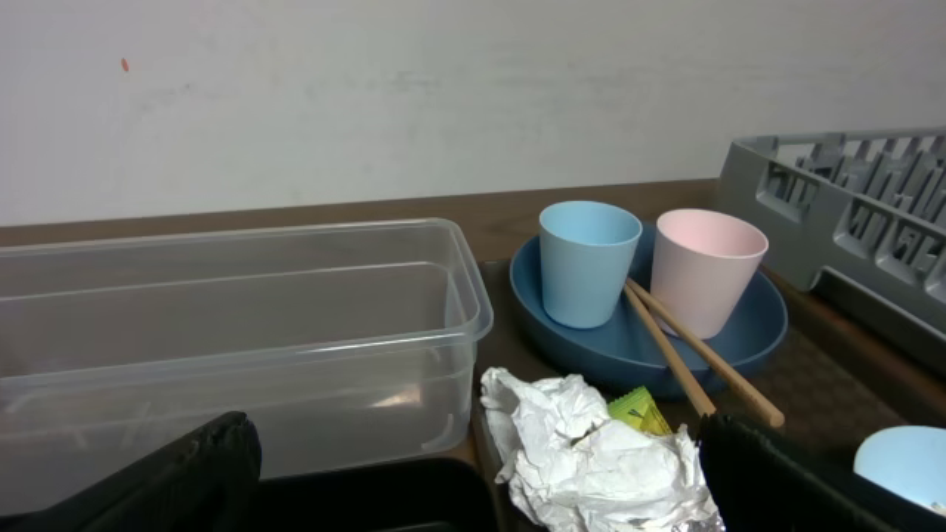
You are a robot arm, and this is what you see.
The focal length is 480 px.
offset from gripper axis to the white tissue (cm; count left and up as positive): [-6.2, -12.4]
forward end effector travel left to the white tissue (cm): 9.4
